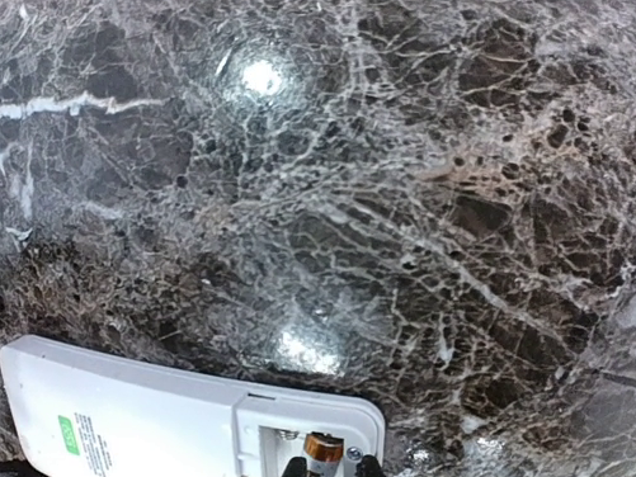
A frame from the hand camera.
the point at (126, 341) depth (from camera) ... 13 cm.
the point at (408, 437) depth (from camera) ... 10 cm.
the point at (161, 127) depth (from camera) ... 11 cm.
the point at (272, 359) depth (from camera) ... 11 cm.
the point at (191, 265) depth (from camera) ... 12 cm.
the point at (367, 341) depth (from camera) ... 10 cm.
